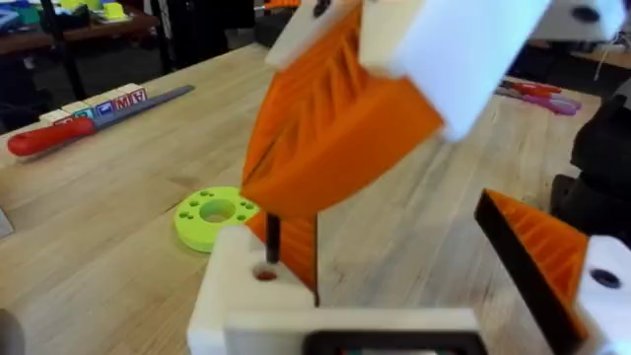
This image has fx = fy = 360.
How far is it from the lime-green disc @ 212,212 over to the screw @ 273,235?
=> ~0.325 m
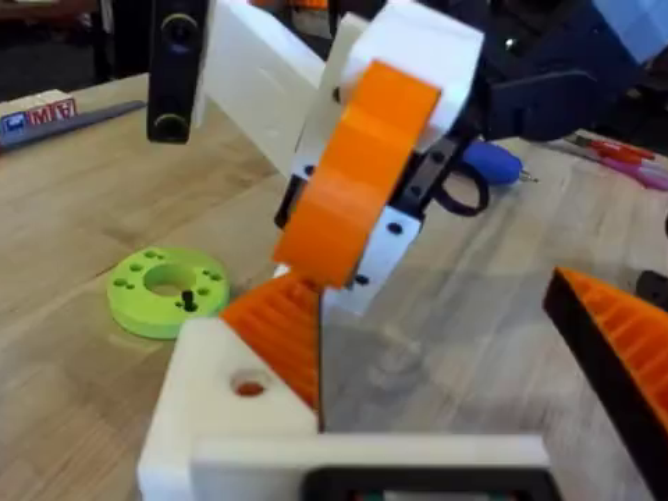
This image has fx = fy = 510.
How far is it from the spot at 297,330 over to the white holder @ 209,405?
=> ~0.034 m
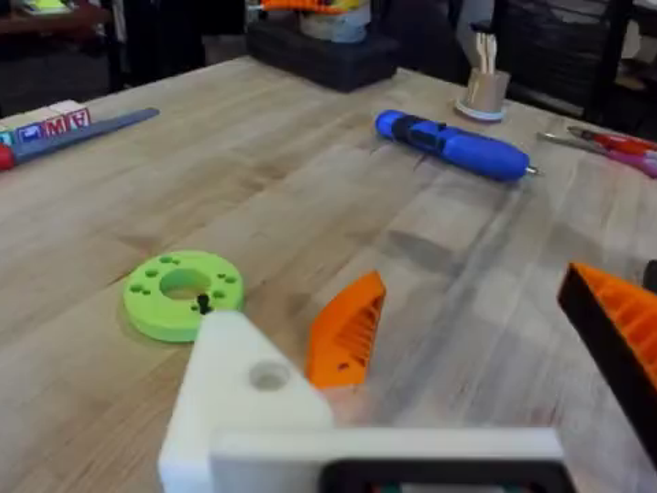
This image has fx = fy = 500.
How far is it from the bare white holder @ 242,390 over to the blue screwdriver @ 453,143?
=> ~0.575 m
